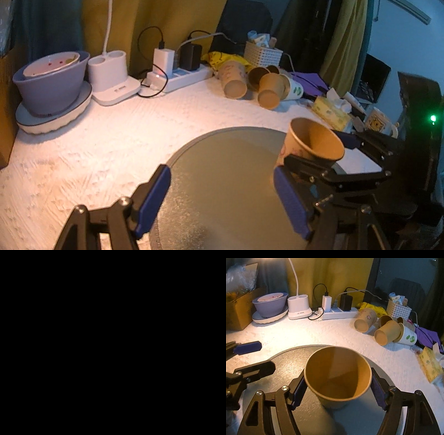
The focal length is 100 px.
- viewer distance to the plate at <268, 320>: 29.0 centimetres
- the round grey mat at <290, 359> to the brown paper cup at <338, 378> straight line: 12.1 centimetres
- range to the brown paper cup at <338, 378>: 15.2 centimetres
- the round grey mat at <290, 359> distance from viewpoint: 20.2 centimetres
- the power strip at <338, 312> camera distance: 37.4 centimetres
